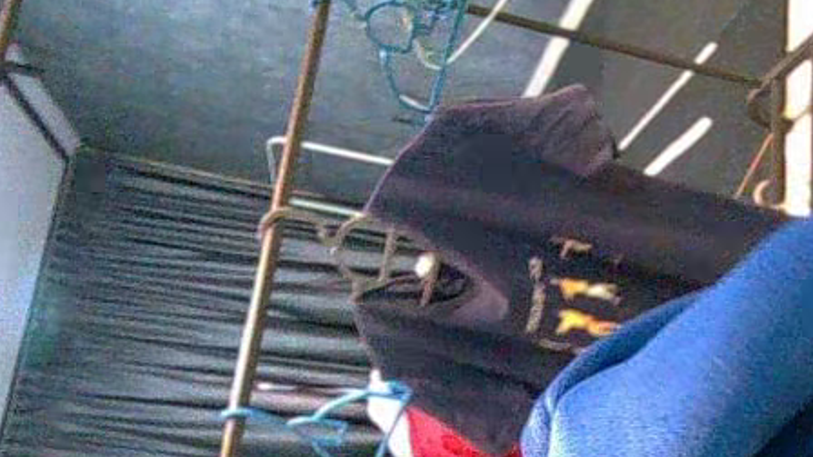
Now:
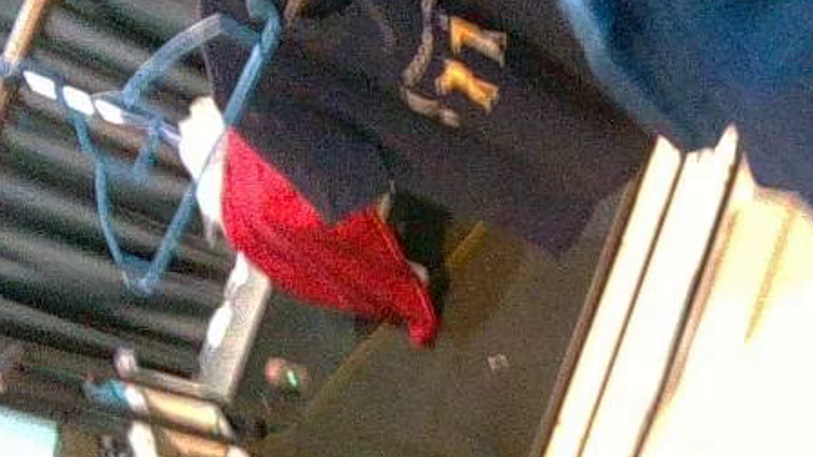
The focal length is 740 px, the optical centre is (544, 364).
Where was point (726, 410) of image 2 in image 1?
out of view
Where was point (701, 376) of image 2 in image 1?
out of view
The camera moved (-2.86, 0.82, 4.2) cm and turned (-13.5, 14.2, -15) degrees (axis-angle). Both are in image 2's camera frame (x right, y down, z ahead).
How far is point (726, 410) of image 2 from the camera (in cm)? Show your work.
In image 1: out of view, so can't triangulate
Depth ≈ 102.7 cm
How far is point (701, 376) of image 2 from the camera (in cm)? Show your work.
In image 1: out of view, so can't triangulate
Depth ≈ 108.5 cm
